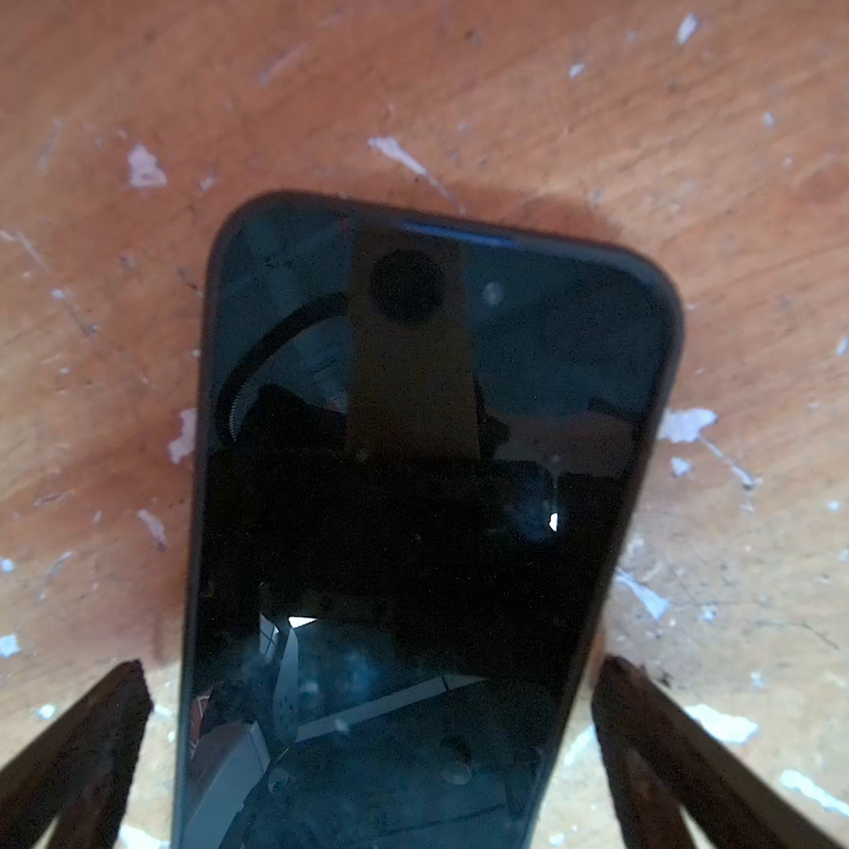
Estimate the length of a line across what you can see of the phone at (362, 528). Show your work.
Physical size ≈ 7.5 cm
Edge pixels: (193, 518), (618, 545)
Size in the image = √((618 − 193)² + (545 − 518)²) = 426 px
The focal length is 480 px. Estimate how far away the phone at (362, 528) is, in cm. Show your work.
Depth = focal length × physical size ÷ size in the image = 480 × 7.5 ÷ 426 = 8.5 cm
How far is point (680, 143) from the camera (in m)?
0.077
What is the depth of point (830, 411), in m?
0.085
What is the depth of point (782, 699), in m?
0.098
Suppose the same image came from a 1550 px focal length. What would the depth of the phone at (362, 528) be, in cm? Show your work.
Depth = focal length × physical size ÷ size in the image = 1550 × 7.5 ÷ 426 = 27.3 cm
